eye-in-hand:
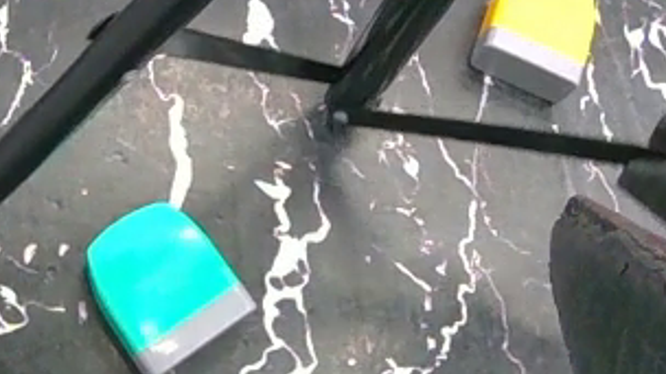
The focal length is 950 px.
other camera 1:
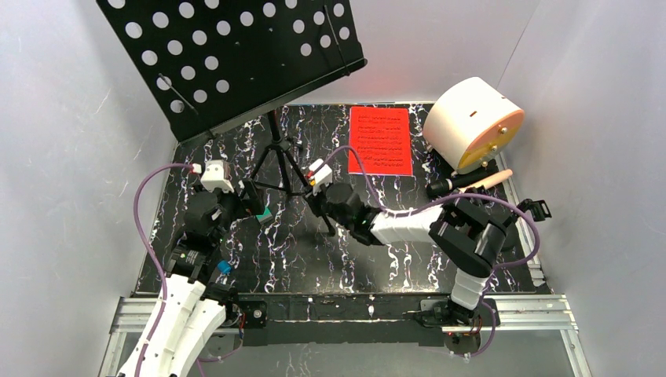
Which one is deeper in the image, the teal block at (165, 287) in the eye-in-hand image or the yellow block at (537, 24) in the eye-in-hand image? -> the yellow block
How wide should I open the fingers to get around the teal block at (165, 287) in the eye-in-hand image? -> 44mm
